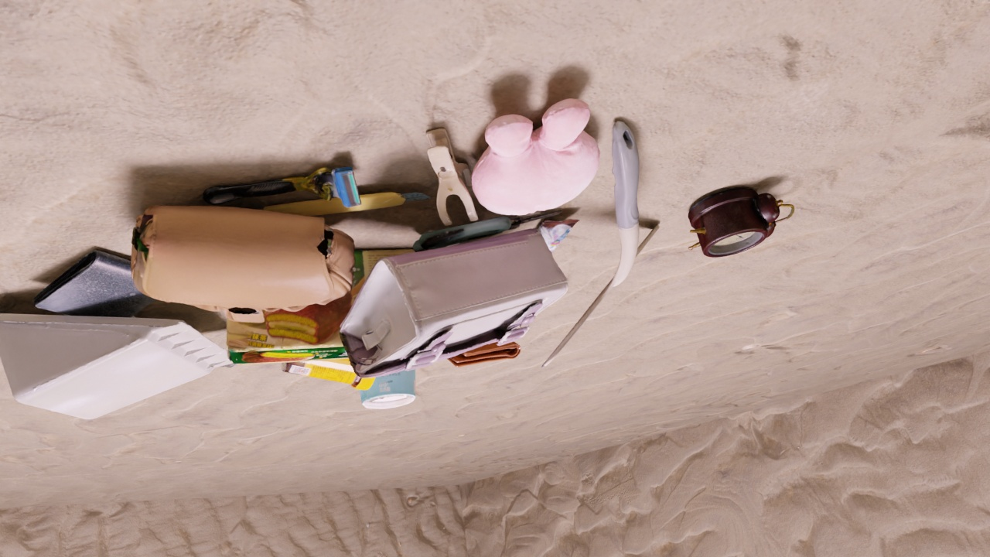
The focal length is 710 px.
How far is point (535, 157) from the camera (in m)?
0.603
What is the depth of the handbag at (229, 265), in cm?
67.1
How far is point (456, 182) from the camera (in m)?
0.643
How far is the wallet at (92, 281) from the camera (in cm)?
77.9
